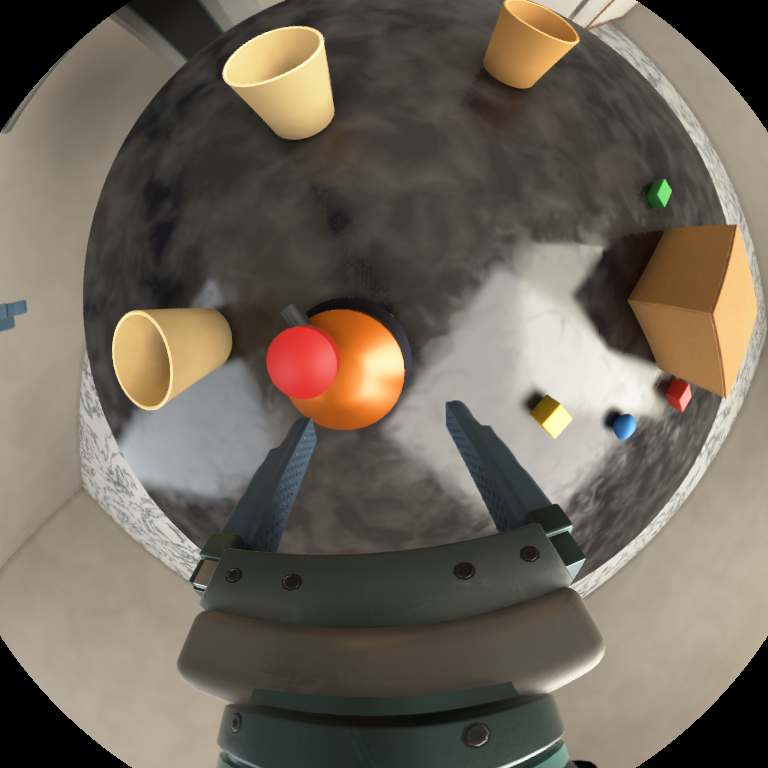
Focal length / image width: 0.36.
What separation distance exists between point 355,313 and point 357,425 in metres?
0.077

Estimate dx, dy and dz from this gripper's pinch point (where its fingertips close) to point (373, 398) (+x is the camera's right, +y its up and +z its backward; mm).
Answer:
(-4, 14, -12)

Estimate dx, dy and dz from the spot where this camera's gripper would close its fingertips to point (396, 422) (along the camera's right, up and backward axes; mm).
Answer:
(14, -12, -81)

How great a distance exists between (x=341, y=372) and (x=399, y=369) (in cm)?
3.8

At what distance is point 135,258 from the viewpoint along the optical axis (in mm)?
193

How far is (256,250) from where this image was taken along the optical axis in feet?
0.657

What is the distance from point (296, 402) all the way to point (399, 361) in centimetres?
7.7

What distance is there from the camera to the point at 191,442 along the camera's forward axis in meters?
0.258

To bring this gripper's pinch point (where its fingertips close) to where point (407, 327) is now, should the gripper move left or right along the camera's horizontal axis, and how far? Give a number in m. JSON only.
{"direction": "right", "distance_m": 0.022}

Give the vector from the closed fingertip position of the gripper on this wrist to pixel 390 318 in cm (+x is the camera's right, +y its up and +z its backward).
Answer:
(0.7, 7.2, -3.5)

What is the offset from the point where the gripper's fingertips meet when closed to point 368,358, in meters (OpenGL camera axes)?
(-0.007, 0.039, -0.002)

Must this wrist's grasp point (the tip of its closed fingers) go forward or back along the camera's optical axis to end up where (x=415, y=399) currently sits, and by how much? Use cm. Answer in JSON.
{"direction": "forward", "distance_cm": 7.5}

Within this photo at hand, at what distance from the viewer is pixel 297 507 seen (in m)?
0.282

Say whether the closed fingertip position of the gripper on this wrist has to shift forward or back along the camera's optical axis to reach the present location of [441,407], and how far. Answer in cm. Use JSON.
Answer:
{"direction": "forward", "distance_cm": 7.7}

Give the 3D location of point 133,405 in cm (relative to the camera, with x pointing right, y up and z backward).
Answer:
(-31.3, -2.7, -24.5)

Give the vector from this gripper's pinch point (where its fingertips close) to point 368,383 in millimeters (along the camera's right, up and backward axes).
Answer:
(-7, 23, -6)

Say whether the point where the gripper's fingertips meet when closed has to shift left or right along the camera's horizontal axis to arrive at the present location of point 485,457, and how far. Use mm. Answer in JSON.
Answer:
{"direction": "right", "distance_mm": 43}

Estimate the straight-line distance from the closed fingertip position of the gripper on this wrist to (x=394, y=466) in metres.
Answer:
0.113

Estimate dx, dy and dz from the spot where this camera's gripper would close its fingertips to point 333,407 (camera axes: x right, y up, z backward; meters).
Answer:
(-0.030, 0.008, -0.011)

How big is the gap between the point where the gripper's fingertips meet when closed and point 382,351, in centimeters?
4.4
